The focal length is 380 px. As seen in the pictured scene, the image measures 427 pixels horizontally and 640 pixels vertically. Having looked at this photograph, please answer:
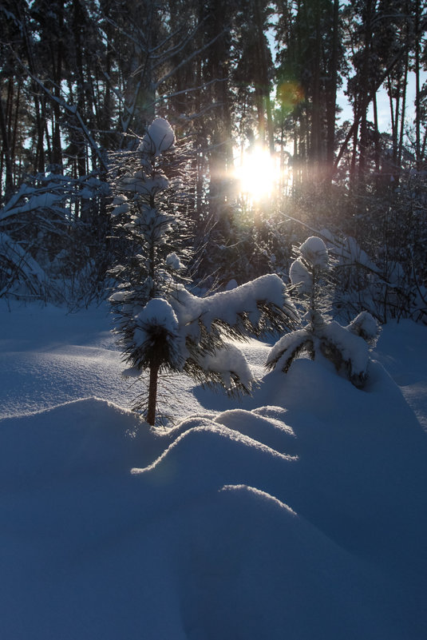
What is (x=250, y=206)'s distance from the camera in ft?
30.8

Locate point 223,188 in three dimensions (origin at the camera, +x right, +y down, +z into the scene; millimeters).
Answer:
(245, -3352, 9742)

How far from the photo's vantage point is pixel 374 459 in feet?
4.45

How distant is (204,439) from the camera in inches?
43.4

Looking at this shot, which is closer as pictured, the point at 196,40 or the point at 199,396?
the point at 199,396

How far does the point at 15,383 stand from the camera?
1941 mm

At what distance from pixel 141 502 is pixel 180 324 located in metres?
0.50

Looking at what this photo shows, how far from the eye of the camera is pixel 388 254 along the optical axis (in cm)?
484

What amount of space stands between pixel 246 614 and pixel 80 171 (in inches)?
556

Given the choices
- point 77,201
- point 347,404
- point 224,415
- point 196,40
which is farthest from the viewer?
point 196,40

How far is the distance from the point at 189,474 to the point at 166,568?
0.84 ft

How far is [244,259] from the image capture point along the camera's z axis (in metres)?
7.61

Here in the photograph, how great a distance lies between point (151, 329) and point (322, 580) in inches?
27.1

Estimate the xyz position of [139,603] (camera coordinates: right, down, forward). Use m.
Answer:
(-0.14, 0.53, 0.71)

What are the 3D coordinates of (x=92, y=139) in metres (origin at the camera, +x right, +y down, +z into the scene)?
(-2.39, -3.56, 7.51)

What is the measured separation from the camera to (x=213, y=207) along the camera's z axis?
30.0 feet

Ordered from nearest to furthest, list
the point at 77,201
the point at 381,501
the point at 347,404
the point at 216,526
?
1. the point at 216,526
2. the point at 381,501
3. the point at 347,404
4. the point at 77,201

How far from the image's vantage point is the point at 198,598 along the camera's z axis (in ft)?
2.45

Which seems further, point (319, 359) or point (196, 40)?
point (196, 40)

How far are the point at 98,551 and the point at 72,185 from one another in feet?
21.9

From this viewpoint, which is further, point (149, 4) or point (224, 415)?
point (149, 4)

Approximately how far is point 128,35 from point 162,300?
32.6ft

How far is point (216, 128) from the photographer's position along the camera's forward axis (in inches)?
615
